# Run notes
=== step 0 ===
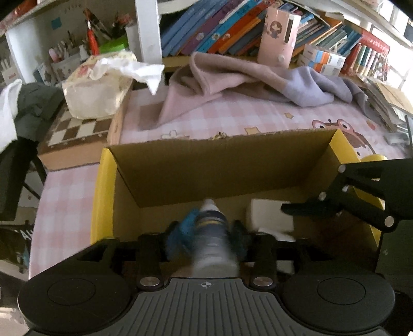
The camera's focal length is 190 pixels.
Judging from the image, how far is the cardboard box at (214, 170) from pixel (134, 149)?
3.2 inches.
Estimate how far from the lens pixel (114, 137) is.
10.9 inches.
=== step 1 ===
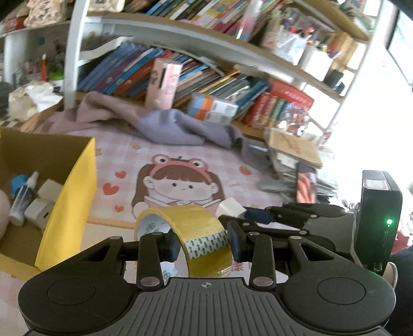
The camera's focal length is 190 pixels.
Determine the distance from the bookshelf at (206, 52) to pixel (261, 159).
18.6 inches.
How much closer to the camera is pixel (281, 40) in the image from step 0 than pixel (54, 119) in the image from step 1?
3.8 inches.
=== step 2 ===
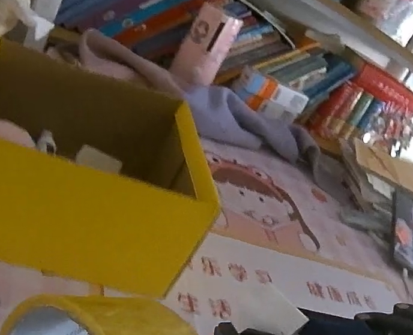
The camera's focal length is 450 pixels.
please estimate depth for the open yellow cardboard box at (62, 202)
13.0 inches.
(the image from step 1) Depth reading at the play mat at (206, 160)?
20.7 inches.
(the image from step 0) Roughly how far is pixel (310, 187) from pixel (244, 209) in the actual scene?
3.9 inches.
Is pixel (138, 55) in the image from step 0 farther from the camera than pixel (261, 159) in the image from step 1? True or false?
False.
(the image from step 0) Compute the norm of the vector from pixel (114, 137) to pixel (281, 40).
16.2 inches.
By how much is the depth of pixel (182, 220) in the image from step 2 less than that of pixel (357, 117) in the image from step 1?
22.6 inches.
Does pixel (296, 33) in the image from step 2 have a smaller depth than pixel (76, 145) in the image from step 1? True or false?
False.
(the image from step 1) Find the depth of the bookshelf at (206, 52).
25.1 inches.
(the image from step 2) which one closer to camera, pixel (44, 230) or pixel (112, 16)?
Pixel (44, 230).
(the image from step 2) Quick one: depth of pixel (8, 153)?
11.8 inches.
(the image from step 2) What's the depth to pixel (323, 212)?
31.0 inches.
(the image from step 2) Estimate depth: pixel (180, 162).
18.5 inches.
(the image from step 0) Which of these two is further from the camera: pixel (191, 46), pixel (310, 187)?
Pixel (191, 46).
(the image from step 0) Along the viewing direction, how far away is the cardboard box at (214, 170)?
7.6 inches.
